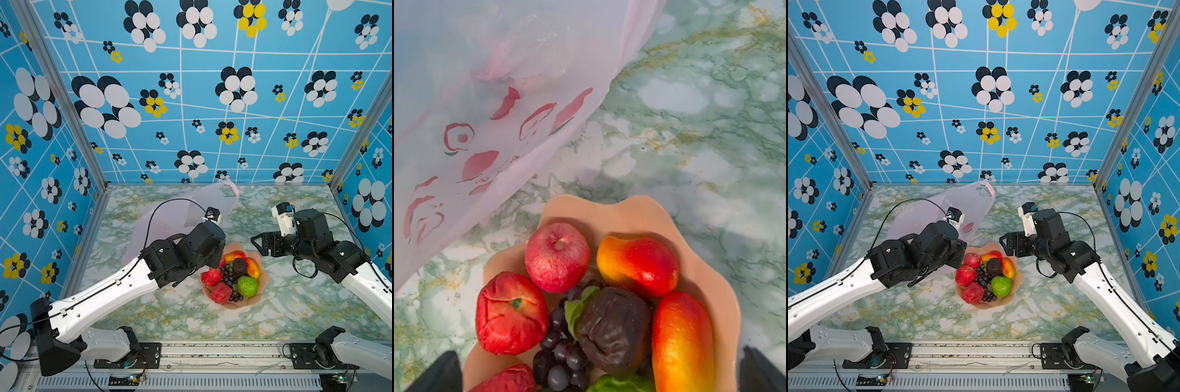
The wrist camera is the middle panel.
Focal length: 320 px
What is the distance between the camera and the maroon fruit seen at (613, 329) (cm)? 23.3
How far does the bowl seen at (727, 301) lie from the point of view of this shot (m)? 0.237
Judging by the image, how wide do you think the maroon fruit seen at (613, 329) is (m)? 0.054
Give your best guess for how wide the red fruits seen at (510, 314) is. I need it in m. 0.060
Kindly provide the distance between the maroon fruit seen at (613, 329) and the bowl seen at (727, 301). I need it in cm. 8.5
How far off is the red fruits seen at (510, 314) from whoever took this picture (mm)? 272
